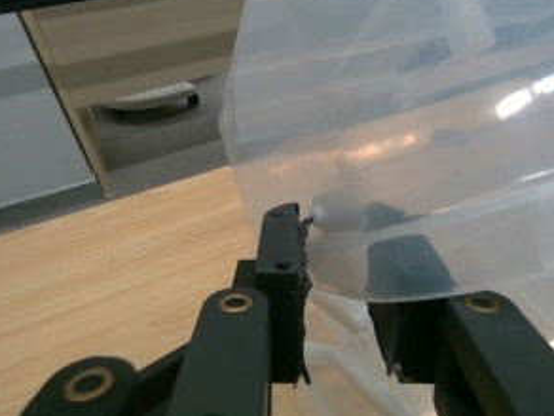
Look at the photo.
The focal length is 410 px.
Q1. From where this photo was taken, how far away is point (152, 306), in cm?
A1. 34.7 centimetres

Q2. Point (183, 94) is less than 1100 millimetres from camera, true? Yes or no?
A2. no

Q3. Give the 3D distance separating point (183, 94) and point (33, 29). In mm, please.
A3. 800 millimetres

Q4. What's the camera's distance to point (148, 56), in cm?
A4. 130.9 centimetres

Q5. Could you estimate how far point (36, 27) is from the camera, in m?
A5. 1.147 metres

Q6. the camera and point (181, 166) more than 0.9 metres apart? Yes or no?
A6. yes

